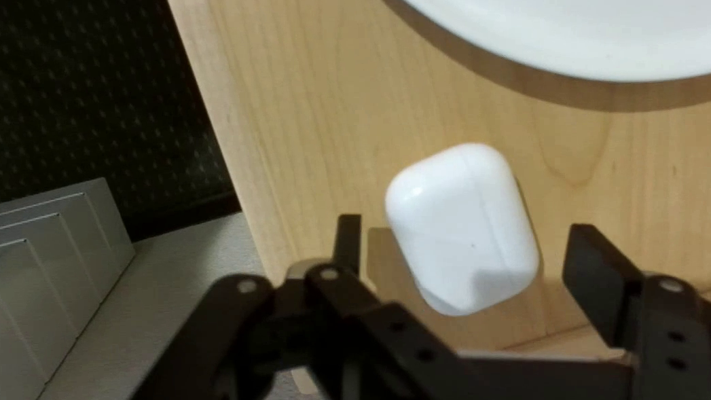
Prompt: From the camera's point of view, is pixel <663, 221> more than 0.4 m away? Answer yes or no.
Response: No

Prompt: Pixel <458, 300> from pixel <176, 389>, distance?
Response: About 0.124 m

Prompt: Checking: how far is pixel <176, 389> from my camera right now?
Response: About 0.084 m

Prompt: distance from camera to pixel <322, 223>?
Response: About 0.189 m

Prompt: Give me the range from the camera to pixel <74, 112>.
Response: About 0.884 m

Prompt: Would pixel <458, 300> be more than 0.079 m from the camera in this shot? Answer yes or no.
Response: Yes

